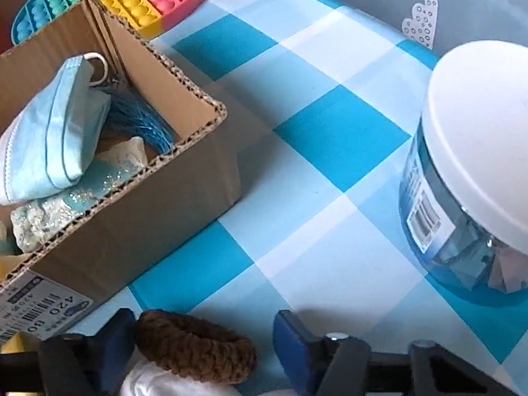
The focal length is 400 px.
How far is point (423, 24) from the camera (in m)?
0.536
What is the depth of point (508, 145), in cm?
10.8
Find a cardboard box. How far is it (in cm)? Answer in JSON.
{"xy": [187, 188], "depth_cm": 16.1}
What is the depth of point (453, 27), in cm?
48.7
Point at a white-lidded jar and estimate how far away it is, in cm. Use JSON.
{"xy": [517, 180], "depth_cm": 10.2}
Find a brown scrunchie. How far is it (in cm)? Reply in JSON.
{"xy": [187, 346], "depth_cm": 13.2}
